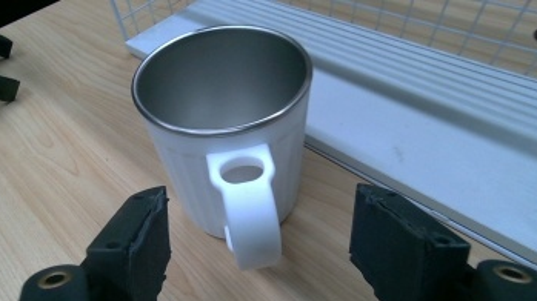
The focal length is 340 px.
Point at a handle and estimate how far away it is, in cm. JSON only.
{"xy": [248, 201], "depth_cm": 12.7}
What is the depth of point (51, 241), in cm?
23.3
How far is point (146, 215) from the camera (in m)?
0.083
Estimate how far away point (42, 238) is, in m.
0.235
